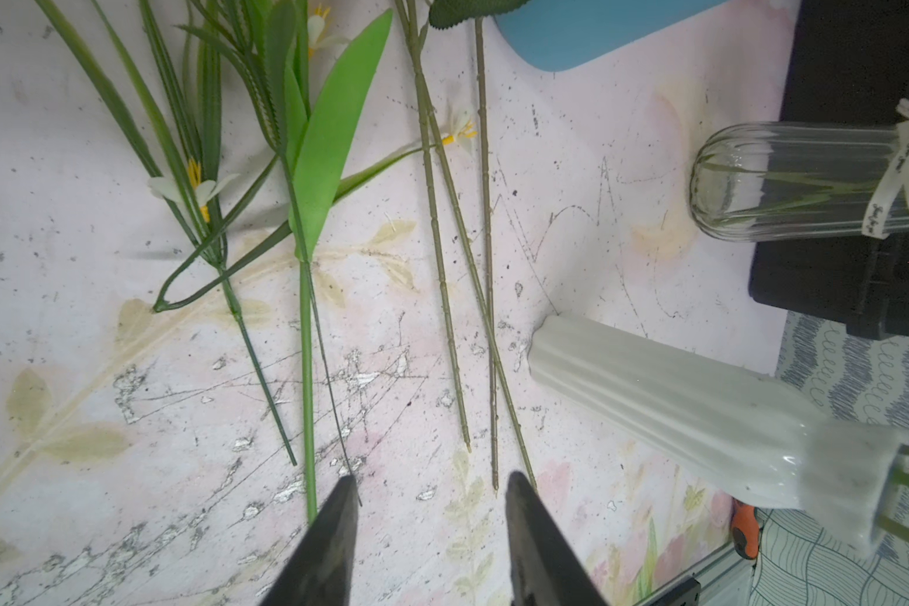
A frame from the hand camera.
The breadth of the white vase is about 2.1 in.
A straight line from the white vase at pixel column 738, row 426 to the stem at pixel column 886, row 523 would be 2.0 in long.
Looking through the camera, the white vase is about 7.2 in away.
